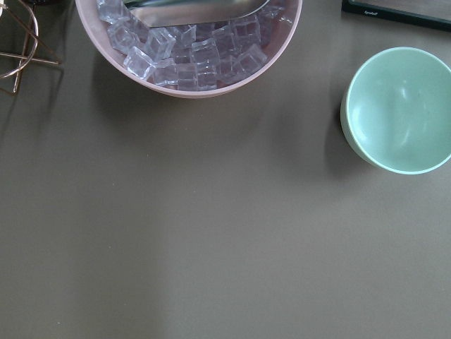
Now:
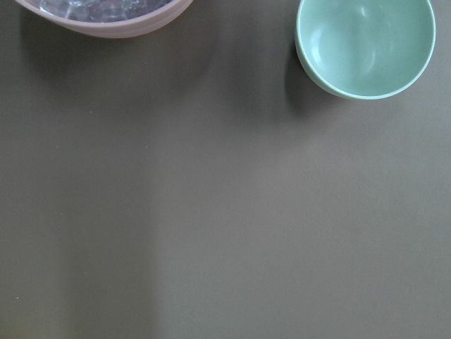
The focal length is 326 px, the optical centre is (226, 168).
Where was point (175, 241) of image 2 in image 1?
[211, 282]
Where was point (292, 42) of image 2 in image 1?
[337, 109]
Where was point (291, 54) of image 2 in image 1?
[333, 119]
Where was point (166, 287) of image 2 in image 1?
[198, 324]
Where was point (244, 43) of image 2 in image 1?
[291, 106]
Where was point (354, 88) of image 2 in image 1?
[387, 158]
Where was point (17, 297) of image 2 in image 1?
[59, 321]
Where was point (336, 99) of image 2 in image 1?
[369, 166]
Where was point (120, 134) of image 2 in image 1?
[171, 178]
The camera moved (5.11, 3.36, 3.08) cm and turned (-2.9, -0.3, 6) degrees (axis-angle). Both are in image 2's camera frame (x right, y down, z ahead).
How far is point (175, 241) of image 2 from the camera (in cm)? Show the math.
In image 1: (211, 282)
Lens distortion: small
Corrected for the turn = (211, 282) rotated by (2.9, 0.3, -6) degrees = (224, 265)
Disparity in x = 224 − 175 = 49 px
Pixels from centre = 224 − 226 = -2 px
Depth = (focal length × move right − pixels from centre × move ahead) ÷ disparity = (326 × 5.11 − (-2) × 3.08) ÷ 49 = (1665.86 − (-6.16)) ÷ 49 = 1672.02 ÷ 49 = 34.1 cm
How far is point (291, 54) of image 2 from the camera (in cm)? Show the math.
In image 1: (333, 119)
Lens distortion: small
Corrected for the turn = (333, 119) rotated by (2.9, 0.3, -6) degrees = (329, 91)
Disparity in x = 329 − 291 = 38 px
Pixels from centre = 329 − 226 = 103 px
Depth = (focal length × move right − pixels from centre × move ahead) ÷ disparity = (326 × 5.11 − 103 × 3.08) ÷ 38 = (1665.86 − 317.24) ÷ 38 = 1348.62 ÷ 38 = 35.5 cm
